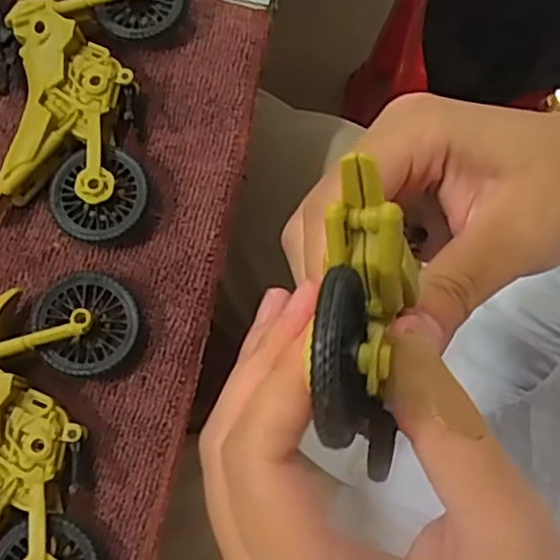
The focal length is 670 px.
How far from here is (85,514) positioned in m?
0.23

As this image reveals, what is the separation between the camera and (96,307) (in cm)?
23.7

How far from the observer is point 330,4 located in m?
1.26

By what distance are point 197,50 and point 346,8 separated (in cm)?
109.0

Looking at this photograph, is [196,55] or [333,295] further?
[196,55]

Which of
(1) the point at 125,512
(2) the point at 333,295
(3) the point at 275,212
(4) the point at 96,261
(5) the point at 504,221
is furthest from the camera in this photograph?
(3) the point at 275,212

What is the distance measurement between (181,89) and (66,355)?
0.12 meters

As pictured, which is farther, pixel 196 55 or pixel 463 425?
pixel 196 55

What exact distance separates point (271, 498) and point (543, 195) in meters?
0.11

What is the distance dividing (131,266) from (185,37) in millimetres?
99

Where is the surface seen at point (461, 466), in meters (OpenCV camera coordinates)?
(0.039, 0.041, 0.147)

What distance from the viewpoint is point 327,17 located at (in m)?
1.28

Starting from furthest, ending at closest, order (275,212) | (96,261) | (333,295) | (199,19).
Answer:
(275,212) → (199,19) → (96,261) → (333,295)

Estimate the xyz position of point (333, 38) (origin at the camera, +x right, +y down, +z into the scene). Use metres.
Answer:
(0.103, -0.466, 1.317)

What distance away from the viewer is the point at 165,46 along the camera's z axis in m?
0.27

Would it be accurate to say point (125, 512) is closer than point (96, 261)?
Yes

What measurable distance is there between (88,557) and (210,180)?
14.1 cm

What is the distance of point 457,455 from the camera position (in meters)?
0.15

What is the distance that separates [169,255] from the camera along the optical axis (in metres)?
0.26

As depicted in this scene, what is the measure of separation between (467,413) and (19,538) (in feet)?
0.50

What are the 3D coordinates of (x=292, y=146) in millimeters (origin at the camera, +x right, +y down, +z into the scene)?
(9, -93, 472)

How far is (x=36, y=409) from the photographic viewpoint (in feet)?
0.73

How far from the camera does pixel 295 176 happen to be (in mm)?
471
